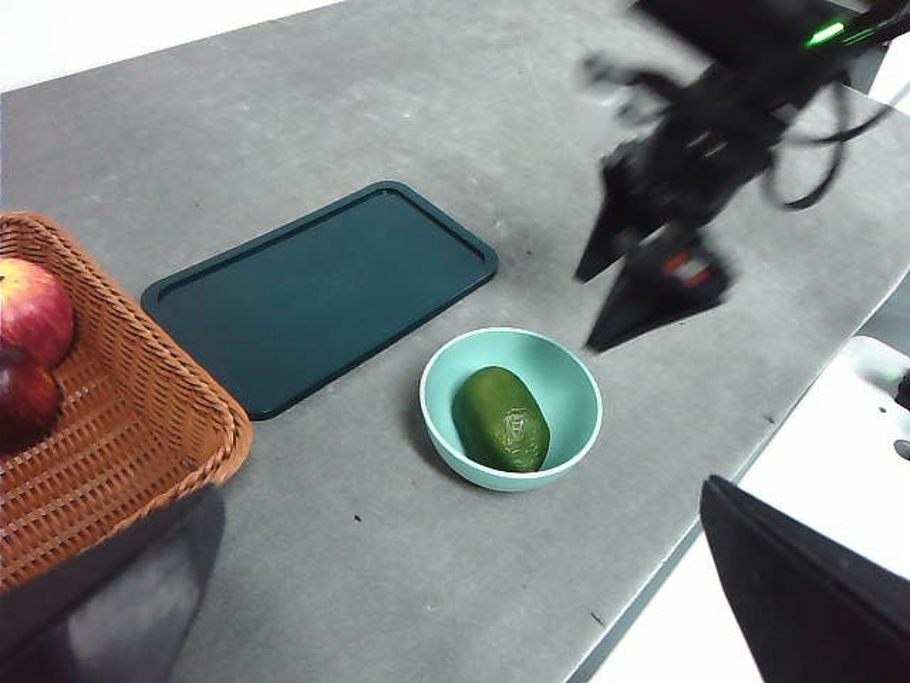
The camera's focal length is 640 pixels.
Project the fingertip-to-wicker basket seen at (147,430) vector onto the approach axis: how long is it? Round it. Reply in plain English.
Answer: 27 centimetres ahead.
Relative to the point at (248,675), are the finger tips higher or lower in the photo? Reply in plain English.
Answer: The finger tips are higher in the photo.
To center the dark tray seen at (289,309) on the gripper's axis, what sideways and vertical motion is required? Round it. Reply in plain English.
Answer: The alignment correction needed for the dark tray seen at (289,309) in the gripper's own frame is 14 centimetres to the left and 9 centimetres down.
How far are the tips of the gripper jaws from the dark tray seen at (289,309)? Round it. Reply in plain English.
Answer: 42 centimetres from the fingertips.
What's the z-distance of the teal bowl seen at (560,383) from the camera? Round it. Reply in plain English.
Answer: 46 centimetres from the camera.
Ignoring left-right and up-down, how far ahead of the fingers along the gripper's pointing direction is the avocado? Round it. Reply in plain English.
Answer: I'd say 27 centimetres.
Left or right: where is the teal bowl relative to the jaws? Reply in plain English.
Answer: Right, as far as I can tell.
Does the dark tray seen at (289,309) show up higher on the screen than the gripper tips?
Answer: Yes.
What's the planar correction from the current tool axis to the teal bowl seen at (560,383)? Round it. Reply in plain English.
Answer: Go 7 centimetres to the right and 12 centimetres down.
